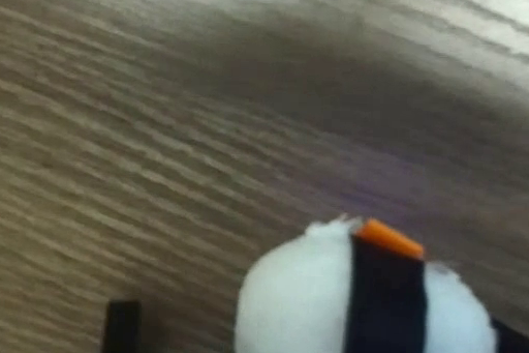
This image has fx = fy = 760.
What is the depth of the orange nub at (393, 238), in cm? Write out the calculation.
Actual size ≈ 1.3 cm
Opposite edges: (362, 226), (423, 251)
Size in the image = √((423 − 362)² + (251 − 226)²) = 66 px
Depth = focal length × actual size / size in the image = 760 × 1.3 / 66 = 15.0 cm
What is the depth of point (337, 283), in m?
0.146
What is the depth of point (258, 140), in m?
0.168
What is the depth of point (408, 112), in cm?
16.1
